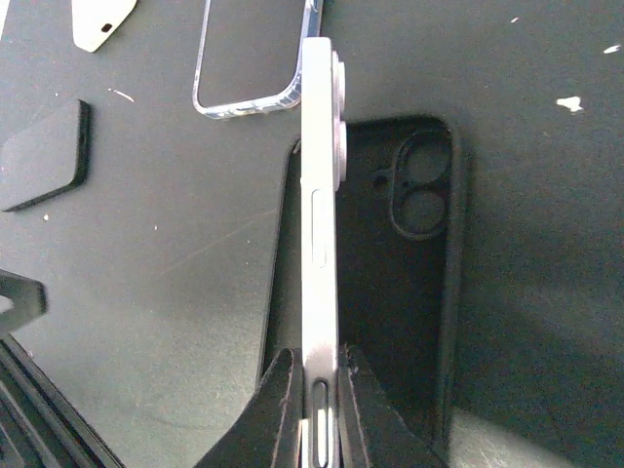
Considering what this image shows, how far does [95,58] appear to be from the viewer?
0.305m

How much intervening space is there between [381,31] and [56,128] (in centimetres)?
28.4

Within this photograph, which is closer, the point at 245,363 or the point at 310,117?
the point at 310,117

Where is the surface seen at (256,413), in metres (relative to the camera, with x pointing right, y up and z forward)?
(-0.008, -0.029, 0.062)

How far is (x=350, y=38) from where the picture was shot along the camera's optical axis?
166 millimetres

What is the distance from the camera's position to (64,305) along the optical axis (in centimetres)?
28.4

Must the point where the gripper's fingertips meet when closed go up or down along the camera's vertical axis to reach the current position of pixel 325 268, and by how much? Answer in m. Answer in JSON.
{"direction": "up", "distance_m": 0.026}

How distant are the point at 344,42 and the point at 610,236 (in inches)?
4.95

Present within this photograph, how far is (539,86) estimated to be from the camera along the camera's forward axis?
0.122 meters

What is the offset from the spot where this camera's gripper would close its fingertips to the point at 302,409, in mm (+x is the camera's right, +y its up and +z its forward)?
(-4, -5, -13)

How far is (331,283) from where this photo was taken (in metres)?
0.082

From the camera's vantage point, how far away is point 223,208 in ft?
0.650

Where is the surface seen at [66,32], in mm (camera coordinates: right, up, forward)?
(-221, 186, 346)

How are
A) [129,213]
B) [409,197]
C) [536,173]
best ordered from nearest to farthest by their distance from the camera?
[536,173]
[409,197]
[129,213]

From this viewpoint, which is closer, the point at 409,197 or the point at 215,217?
the point at 409,197

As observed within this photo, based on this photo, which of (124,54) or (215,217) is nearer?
(215,217)

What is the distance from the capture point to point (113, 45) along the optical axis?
291 millimetres

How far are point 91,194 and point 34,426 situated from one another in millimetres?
177

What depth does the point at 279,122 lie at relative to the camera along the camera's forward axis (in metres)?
0.184

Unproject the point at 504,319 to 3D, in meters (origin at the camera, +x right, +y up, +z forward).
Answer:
(0.062, -0.027, 0.120)

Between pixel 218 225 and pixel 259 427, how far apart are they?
0.493ft

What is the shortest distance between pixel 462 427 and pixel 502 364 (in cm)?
2.5

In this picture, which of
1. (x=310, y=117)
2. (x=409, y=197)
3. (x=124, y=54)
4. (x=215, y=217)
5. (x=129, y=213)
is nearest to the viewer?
(x=310, y=117)

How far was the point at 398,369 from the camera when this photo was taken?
136 millimetres

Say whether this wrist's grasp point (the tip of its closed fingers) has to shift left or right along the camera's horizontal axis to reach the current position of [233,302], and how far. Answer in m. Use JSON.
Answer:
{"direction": "left", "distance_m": 0.039}

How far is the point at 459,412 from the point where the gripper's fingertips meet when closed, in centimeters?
6.0

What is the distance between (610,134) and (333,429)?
0.370 ft
